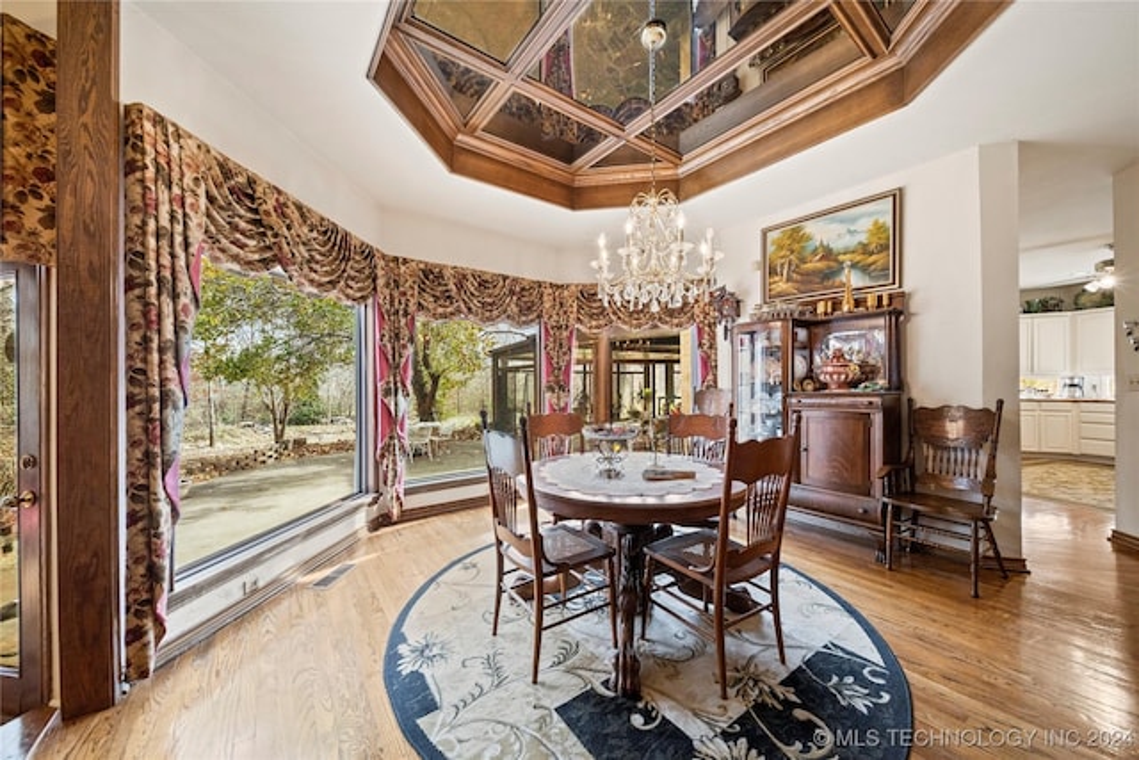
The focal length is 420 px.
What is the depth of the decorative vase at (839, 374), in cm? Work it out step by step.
Edges: (818, 376), (861, 375)
True size ≈ 34.7 cm
Apparent size = √((861 - 818)² + (376 - 375)²) = 43 px
Depth = focal length · true size / apparent size = 420 · 34.7 / 43 = 338.9 cm
